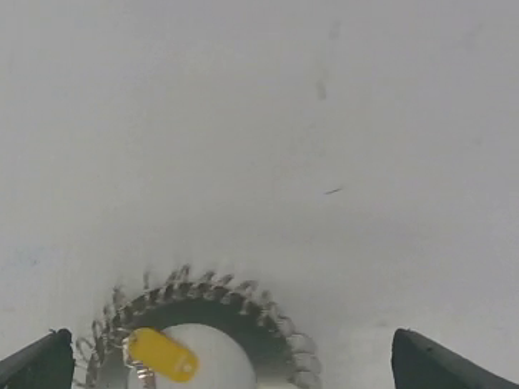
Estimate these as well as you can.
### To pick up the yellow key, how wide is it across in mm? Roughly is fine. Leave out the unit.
25

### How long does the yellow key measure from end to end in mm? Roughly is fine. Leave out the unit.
51

